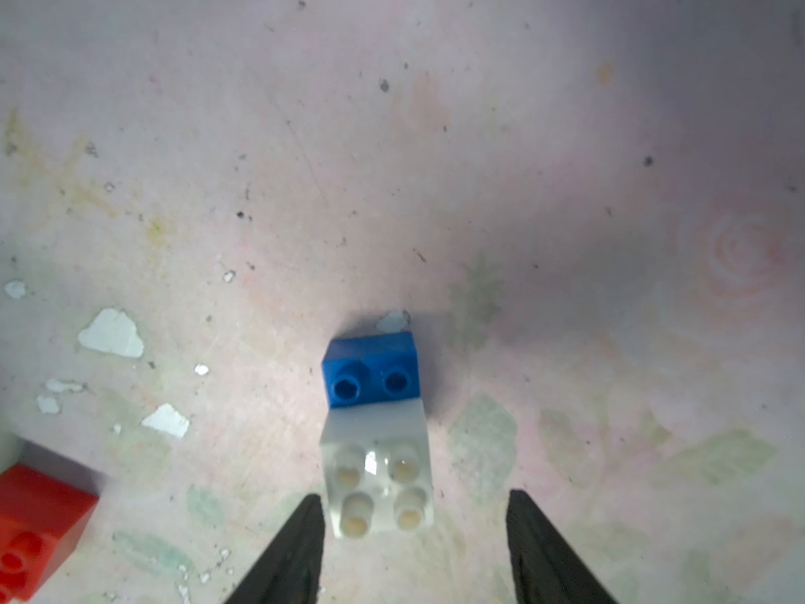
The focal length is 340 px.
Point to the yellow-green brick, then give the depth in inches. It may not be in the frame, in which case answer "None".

None

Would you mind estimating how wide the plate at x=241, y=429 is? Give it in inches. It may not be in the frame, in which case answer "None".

None

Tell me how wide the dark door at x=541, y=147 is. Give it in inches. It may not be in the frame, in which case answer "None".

None

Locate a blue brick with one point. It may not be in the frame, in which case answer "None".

x=372, y=374

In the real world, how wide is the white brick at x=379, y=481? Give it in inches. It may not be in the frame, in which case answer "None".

1.2

